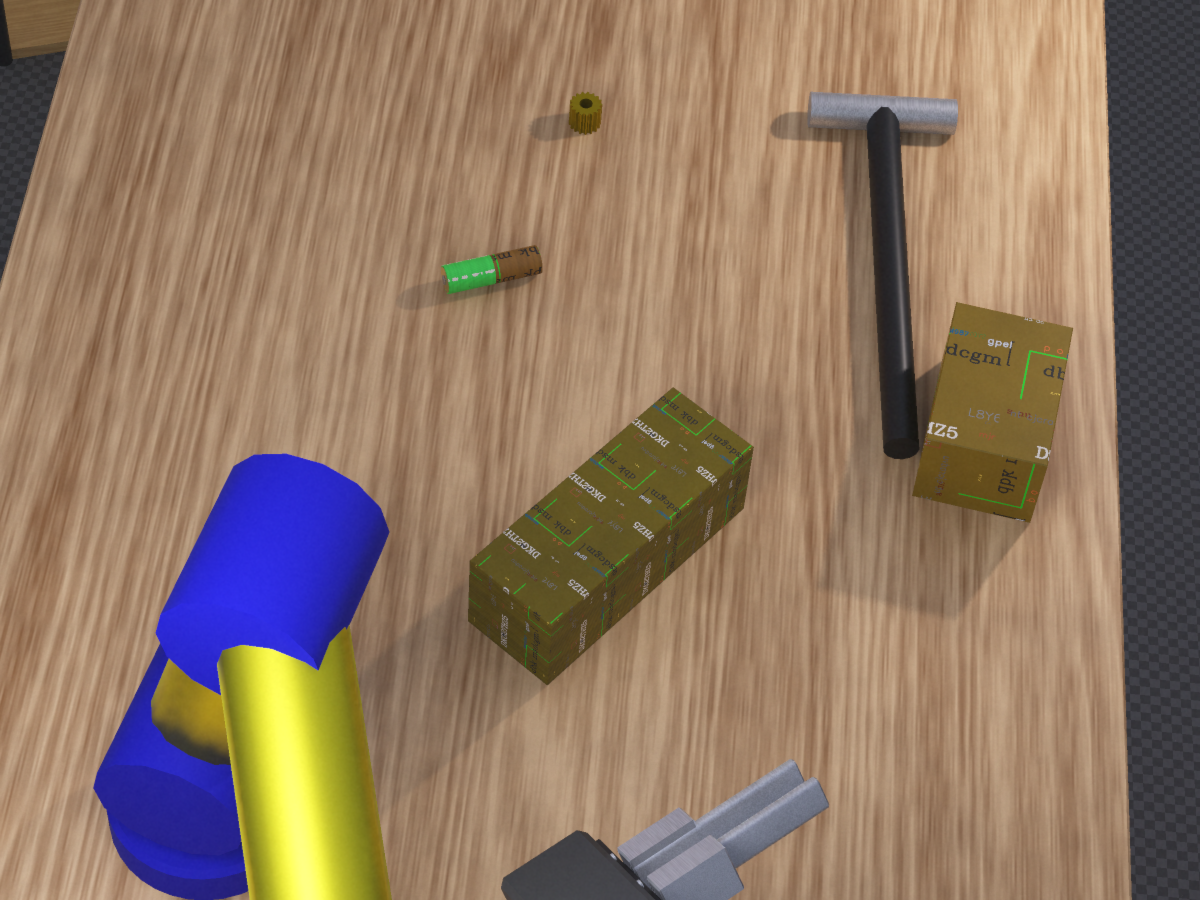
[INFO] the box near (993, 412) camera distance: 1.86m
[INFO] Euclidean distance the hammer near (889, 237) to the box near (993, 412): 0.20m
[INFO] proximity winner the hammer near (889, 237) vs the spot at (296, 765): the spot at (296, 765)
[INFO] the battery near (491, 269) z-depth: 1.97m
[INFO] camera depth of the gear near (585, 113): 2.07m
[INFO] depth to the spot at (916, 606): 1.85m
